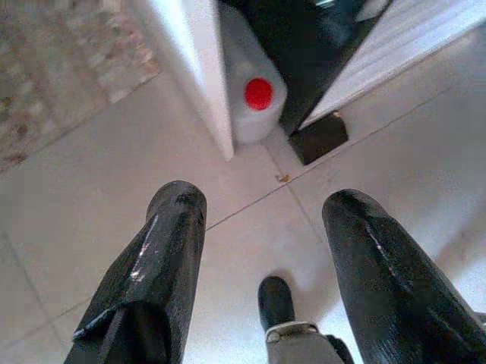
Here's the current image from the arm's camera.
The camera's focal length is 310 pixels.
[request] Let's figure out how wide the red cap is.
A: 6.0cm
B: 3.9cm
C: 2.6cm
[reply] B
